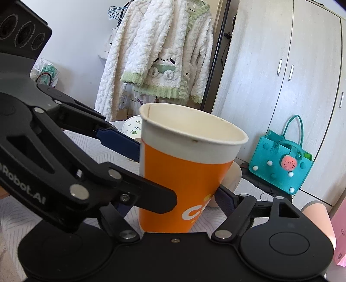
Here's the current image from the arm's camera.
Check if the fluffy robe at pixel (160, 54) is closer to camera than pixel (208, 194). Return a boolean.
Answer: False
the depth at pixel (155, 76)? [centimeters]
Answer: 70.6
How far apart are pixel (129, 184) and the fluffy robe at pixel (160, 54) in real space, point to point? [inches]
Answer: 29.0
